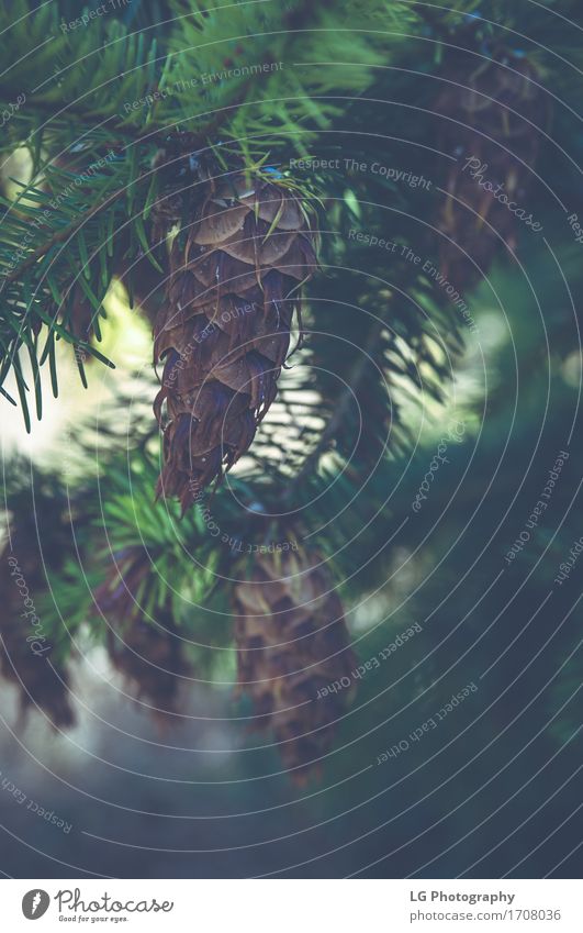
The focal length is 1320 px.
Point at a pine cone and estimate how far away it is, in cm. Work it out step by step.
Location: (226, 324)
Endpoints: (183, 509), (262, 179)
Size in pixels = sqrt((262 - 183)**2 + (509 - 179)**2) = 339 px
Actual size ~ 7.3 cm
Depth = focal length * actual size / size in pixels = 1320 * 7.3 / 339 = 28.4 cm
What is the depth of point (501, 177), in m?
0.334
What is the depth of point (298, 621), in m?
0.363
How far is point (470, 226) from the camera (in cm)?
34.1
